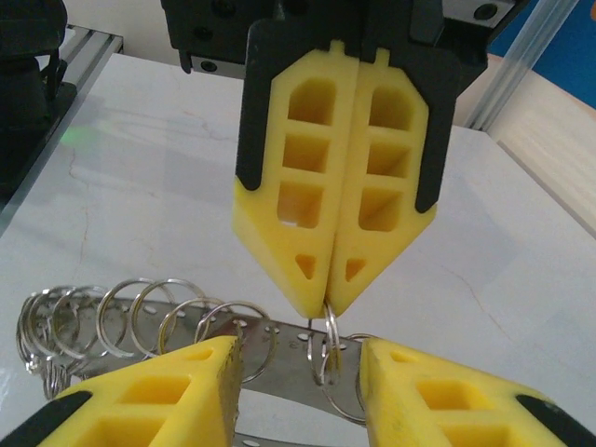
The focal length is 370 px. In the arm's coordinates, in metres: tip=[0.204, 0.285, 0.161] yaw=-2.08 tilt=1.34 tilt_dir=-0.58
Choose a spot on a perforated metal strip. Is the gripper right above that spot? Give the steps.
Perforated metal strip: pixel (280, 358)
Where the gripper would land: (289, 375)
Error right in the image ≈ -0.003 m
Error up in the image ≈ 0.004 m
Image right, in the arm's axes = (cos(yaw), sin(yaw)) = (cos(-2.08), sin(-2.08)) = (-0.487, -0.873)
Image up, in the arm's axes = (-sin(yaw), cos(yaw)) = (0.873, -0.487)
Move = error right × image right + error up × image up = -0.003 × (-0.487, -0.873) + 0.004 × (0.873, -0.487) = (0.005, 0.001) m
Target = tip + move = (0.204, 0.285) + (0.005, 0.001) = (0.209, 0.286) m
Distance to move = √(0.005² + 0.001²) = 0.005 m
Lined up (within 0.02 m)? 0.005 < 0.02, so yes
